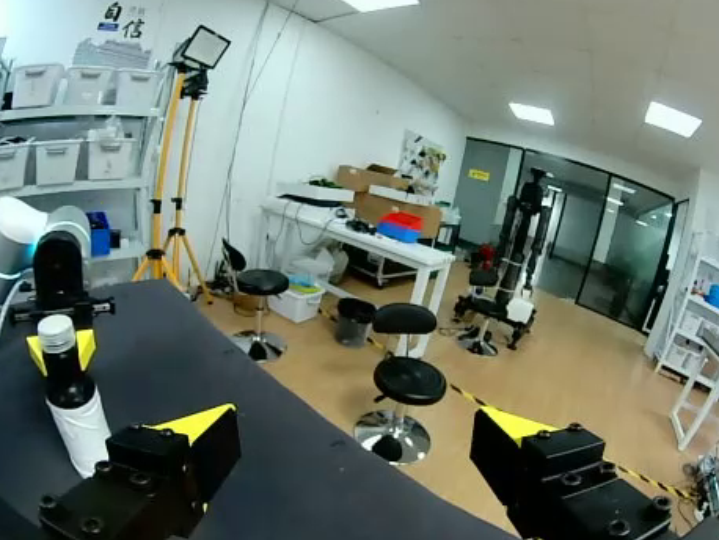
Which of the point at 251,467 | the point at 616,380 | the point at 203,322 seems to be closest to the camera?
the point at 251,467

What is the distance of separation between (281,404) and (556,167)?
18.711 ft

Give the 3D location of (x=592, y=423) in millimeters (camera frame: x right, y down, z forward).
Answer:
(1677, 1046, 1737)

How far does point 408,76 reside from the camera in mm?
3721

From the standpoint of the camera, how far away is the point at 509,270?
3.189 metres

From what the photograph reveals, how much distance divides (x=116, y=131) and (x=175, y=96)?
0.355 meters

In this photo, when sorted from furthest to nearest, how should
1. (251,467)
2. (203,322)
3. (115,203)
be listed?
(115,203), (203,322), (251,467)

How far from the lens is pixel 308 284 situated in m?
2.589

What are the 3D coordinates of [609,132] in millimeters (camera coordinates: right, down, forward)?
(3276, -1911, 3163)

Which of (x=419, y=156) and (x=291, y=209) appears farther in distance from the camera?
(x=419, y=156)

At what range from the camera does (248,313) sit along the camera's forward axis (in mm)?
2455

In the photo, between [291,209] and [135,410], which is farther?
[291,209]

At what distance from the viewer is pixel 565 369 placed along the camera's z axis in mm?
2500

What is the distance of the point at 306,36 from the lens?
2.507m

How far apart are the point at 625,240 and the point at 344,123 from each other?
4.601m

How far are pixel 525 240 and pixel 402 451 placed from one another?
2.576 metres

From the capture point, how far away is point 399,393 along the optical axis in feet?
4.038

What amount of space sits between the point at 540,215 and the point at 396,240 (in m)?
2.033

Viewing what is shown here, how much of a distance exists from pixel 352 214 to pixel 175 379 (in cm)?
228.3

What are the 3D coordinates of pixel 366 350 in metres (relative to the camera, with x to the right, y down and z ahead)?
(0.049, 0.561, 2.257)

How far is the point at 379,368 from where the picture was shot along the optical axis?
4.503 feet

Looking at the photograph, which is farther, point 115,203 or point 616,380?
point 616,380

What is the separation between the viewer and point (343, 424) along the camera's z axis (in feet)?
4.894
